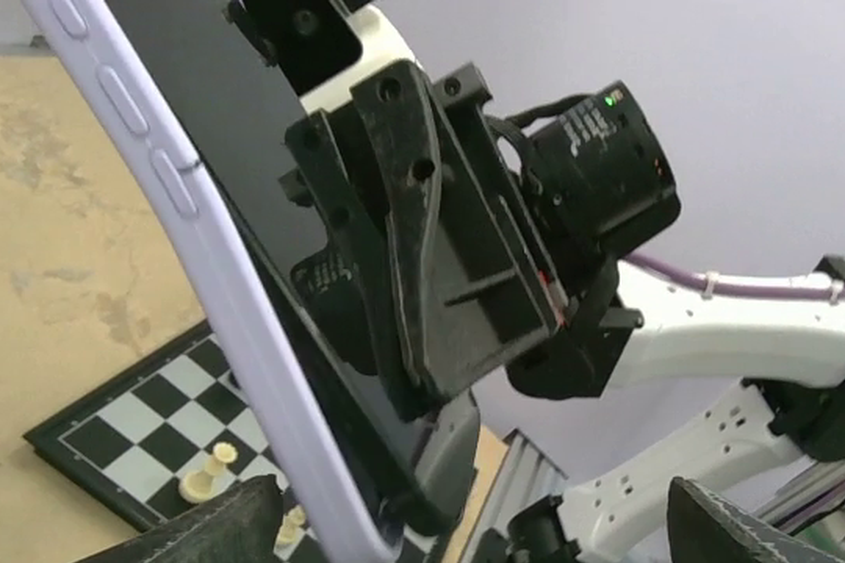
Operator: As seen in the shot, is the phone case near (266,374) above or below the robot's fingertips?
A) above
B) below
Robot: A)
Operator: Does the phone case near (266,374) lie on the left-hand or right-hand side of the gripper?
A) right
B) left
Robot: B)
